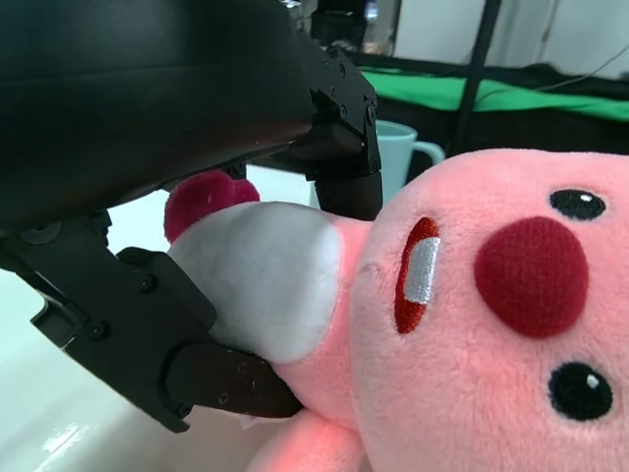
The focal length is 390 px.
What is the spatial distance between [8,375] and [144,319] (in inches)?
5.48

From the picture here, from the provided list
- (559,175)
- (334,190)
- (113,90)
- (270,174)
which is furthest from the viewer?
(270,174)

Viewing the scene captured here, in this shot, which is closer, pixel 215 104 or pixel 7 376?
pixel 215 104

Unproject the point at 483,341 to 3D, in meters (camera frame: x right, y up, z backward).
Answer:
(0.029, -0.019, -0.069)

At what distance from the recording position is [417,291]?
0.078 m

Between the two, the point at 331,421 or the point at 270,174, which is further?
the point at 270,174

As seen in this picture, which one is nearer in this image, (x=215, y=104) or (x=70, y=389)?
(x=215, y=104)

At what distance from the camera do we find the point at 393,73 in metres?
0.878

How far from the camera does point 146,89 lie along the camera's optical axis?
0.060 metres

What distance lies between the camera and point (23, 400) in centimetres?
16.1

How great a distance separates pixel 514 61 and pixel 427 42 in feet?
1.273

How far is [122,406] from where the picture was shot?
16.6 centimetres

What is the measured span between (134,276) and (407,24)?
5.846 feet

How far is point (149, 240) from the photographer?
1.013ft

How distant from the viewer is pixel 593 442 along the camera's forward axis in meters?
0.062

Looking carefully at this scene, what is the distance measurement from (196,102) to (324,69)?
2.28 inches

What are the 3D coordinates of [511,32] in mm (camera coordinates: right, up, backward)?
(780, 828, -1571)

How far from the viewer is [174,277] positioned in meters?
0.090

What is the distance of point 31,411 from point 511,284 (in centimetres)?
18.7

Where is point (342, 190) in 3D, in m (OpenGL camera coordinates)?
(0.008, 0.017, -0.147)

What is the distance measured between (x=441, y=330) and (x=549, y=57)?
1924mm

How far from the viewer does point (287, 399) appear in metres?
0.106

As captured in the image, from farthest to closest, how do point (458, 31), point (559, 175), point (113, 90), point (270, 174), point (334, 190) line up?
point (458, 31)
point (270, 174)
point (334, 190)
point (559, 175)
point (113, 90)
